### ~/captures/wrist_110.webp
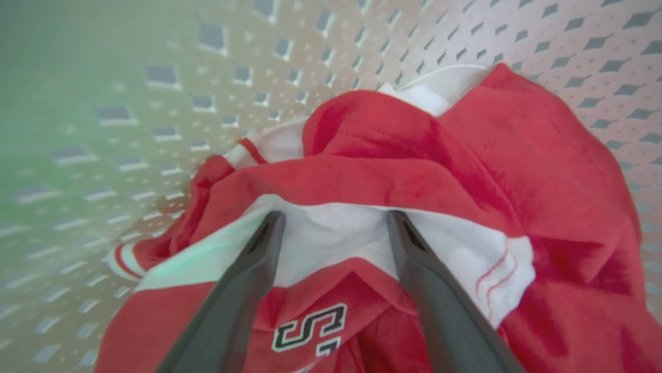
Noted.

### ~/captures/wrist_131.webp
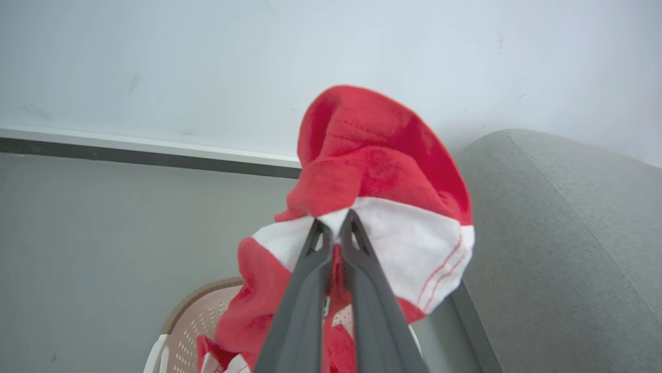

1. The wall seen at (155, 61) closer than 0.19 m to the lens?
No.
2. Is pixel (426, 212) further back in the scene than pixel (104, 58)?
No.
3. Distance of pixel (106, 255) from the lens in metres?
0.421 m.
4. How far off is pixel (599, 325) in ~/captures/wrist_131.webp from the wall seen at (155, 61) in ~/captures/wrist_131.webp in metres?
0.747 m.
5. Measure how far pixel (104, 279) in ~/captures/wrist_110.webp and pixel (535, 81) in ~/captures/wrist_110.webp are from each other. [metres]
0.225 m.
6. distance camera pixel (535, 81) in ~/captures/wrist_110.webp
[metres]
0.126 m.
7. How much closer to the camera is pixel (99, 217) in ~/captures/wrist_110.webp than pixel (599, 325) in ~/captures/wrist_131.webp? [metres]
0.219 m.
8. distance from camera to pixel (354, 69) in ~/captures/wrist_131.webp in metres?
0.474 m.
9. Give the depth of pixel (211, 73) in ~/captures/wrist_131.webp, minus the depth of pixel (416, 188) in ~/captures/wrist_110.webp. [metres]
0.334 m.
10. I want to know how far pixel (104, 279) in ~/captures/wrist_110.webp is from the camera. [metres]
0.105 m.
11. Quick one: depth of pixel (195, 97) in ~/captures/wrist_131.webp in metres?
0.462 m.
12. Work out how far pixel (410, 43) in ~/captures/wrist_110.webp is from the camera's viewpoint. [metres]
0.108 m.
